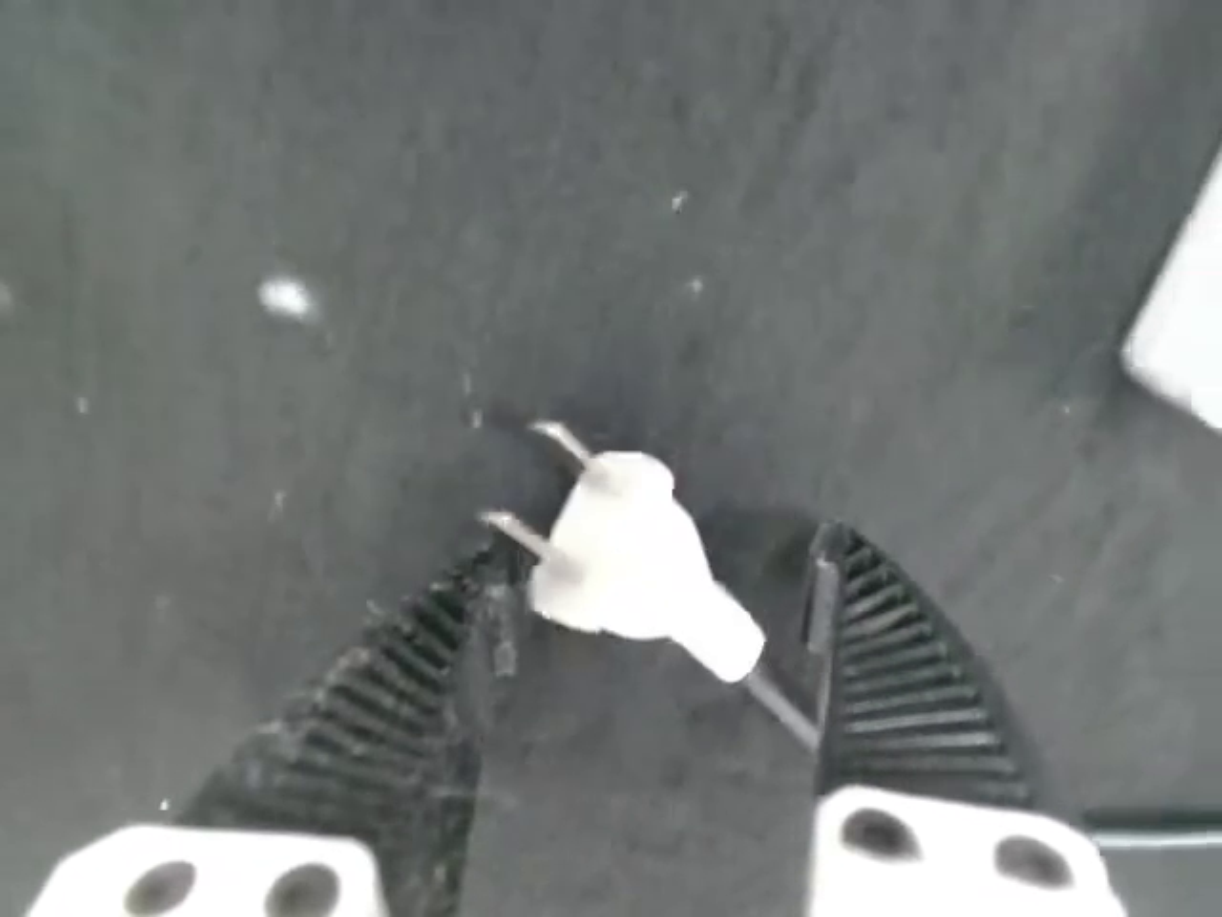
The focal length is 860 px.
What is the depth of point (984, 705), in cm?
9.3
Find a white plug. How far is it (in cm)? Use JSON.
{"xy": [621, 568], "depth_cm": 11.4}
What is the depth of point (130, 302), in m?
0.107
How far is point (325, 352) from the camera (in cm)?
11.2
